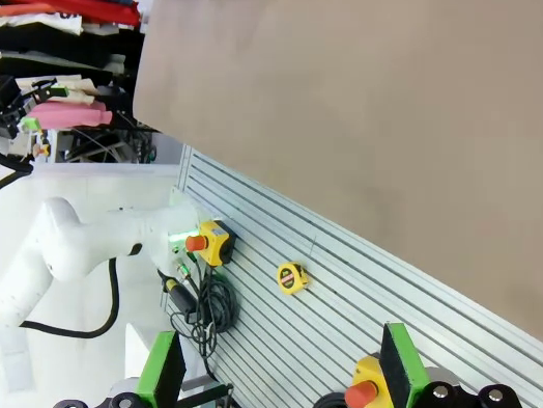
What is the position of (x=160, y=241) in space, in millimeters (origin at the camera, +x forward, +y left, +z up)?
(881, 269, -88)

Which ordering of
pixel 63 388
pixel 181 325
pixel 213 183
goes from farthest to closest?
pixel 63 388, pixel 181 325, pixel 213 183

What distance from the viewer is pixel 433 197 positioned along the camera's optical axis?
1.210ft

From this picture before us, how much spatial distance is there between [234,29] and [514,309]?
1.934ft

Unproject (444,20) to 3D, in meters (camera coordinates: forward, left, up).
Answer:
(0.342, -0.183, 0.199)

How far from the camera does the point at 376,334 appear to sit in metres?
0.577

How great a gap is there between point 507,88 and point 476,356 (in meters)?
0.361

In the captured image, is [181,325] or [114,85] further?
[114,85]

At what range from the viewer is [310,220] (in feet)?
2.237

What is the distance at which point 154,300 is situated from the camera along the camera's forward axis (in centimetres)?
228.5

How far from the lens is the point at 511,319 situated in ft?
0.995

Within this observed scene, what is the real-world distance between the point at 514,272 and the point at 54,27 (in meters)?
1.785

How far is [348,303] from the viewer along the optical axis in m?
0.620

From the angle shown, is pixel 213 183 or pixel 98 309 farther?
pixel 98 309

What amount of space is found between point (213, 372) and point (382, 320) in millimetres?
575

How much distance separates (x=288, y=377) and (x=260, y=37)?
65.5cm

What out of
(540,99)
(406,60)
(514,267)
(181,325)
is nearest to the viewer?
(540,99)

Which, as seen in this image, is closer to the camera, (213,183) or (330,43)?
(330,43)

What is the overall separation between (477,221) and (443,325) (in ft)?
0.747

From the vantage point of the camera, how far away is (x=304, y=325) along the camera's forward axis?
27.63 inches

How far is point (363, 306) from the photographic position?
0.599 m

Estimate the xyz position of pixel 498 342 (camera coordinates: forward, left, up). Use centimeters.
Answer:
(42.1, -30.9, -18.2)

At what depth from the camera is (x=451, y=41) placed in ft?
1.114
